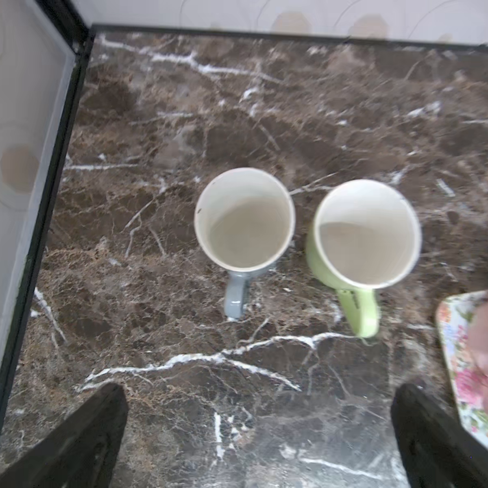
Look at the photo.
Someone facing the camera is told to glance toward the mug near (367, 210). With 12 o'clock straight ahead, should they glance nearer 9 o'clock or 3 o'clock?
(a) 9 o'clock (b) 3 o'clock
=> a
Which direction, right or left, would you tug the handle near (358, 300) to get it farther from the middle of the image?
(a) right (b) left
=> a
